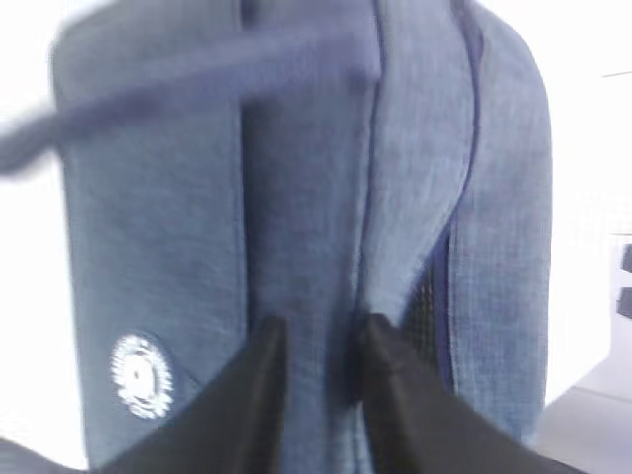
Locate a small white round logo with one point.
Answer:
[139, 374]

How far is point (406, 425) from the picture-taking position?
76 mm

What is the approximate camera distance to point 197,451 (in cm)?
6.6

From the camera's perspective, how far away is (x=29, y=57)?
0.212m

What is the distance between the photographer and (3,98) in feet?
0.676

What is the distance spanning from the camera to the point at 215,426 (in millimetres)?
74

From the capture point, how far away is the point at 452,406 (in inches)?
3.15

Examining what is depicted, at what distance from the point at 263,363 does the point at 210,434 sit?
23mm

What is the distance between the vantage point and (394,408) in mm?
84

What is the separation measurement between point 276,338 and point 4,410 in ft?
0.585

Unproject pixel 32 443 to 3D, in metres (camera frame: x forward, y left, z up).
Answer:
(0.224, 0.130, -0.102)

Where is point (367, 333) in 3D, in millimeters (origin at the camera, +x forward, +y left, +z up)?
(114, -12, -26)

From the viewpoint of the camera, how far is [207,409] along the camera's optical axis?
79 mm
